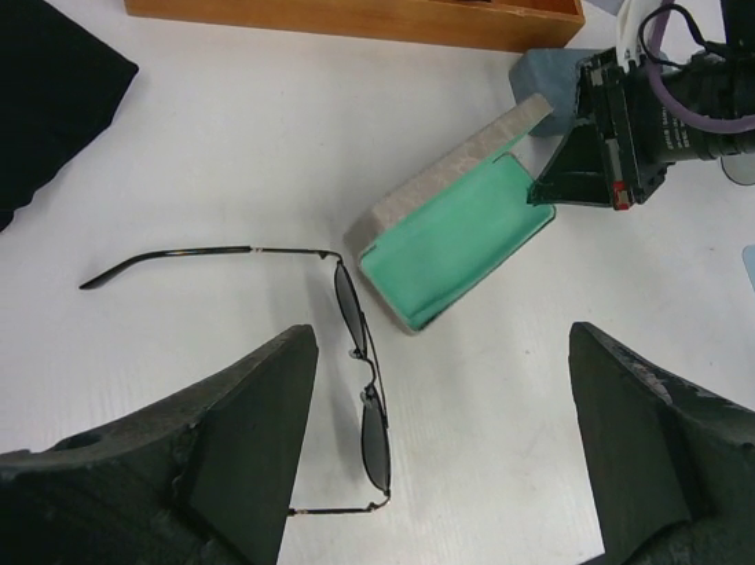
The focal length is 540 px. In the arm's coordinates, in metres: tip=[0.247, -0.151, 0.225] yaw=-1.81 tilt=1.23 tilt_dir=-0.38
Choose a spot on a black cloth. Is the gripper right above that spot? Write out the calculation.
Black cloth: pixel (65, 81)
Where the gripper would land: (320, 399)
Gap right in the picture ≈ -0.161 m
Gap up in the picture ≈ 0.171 m
Picture right, in the arm's axes = (cos(yaw), sin(yaw)) = (cos(-1.81), sin(-1.81)) = (-0.237, -0.972)
Picture up, in the arm's axes = (-sin(yaw), cos(yaw)) = (0.972, -0.237)
Move = gap right * picture right + gap up * picture up = -0.161 * (-0.237, -0.972) + 0.171 * (0.972, -0.237) = (0.204, 0.116) m
New position = tip + move = (0.247, -0.151) + (0.204, 0.116) = (0.451, -0.035) m
Length of the move = sqrt(0.204^2 + 0.116^2) = 0.235 m
Lined up (within 0.02 m)? 0.235 >= 0.02, so no
